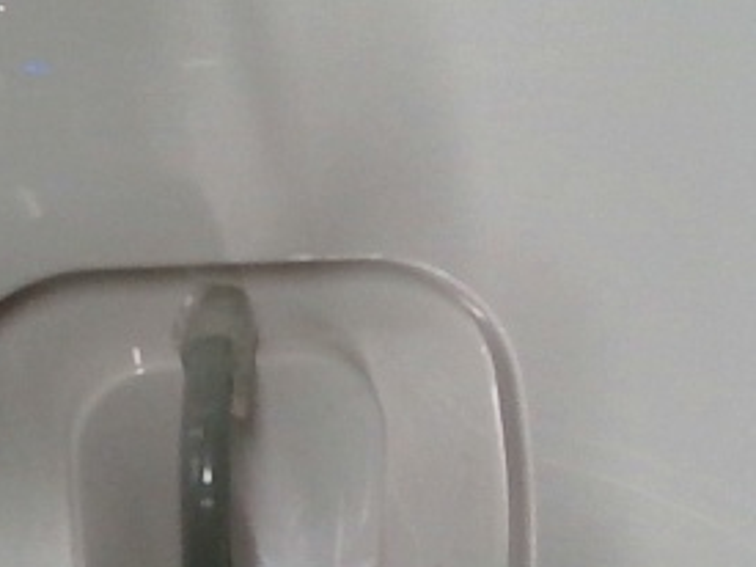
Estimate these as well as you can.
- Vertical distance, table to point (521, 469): 0.0 in
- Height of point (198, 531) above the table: 1.0 in
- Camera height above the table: 6.2 in
